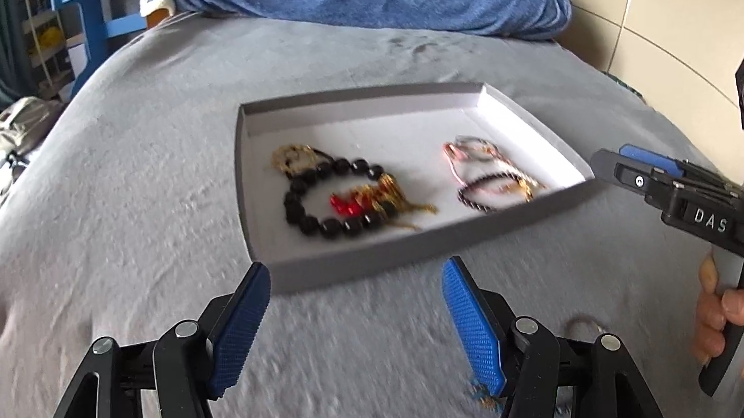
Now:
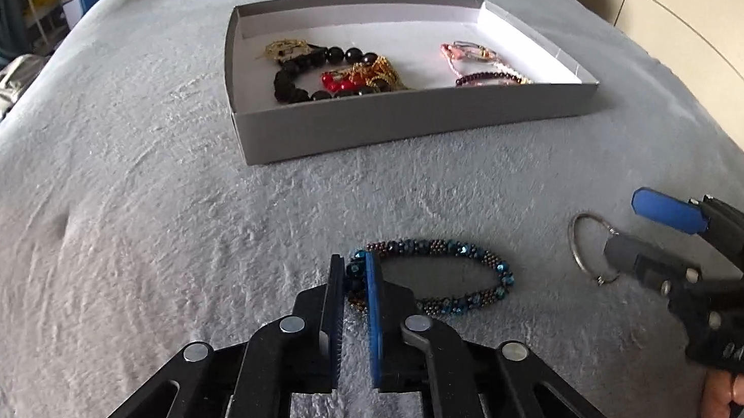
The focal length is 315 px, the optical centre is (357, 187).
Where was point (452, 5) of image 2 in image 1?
[453, 92]
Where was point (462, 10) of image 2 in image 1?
[462, 97]
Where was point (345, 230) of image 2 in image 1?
[357, 360]
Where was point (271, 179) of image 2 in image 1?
[289, 311]
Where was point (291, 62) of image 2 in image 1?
[299, 178]
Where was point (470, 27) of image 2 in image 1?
[471, 114]
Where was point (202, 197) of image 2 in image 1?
hidden
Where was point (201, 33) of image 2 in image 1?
[206, 123]
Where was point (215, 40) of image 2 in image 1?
[221, 135]
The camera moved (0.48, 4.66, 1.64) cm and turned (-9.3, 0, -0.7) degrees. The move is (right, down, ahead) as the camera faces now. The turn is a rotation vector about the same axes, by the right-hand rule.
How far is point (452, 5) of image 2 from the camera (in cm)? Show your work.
In image 1: (453, 92)
Lens distortion: too large to triangulate
Estimated depth ~ 31.3 cm
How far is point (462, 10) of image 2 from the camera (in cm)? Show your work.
In image 1: (462, 97)
Lens distortion: too large to triangulate
Estimated depth ~ 32.0 cm
